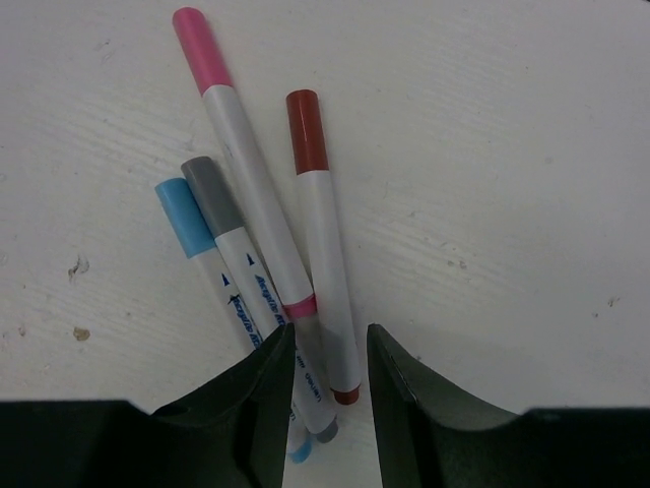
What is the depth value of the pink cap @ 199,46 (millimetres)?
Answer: I'd estimate 145 mm.
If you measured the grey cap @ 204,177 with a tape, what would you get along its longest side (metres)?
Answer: I'd put the grey cap @ 204,177 at 0.030 m.
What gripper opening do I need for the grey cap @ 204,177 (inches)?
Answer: Just about 0.5 in.
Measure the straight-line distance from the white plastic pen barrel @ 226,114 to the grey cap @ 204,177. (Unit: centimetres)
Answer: I'd say 2.5 cm.
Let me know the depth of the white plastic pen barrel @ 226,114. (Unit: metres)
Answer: The depth is 0.147 m.
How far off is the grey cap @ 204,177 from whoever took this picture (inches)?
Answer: Maybe 5.9 in.
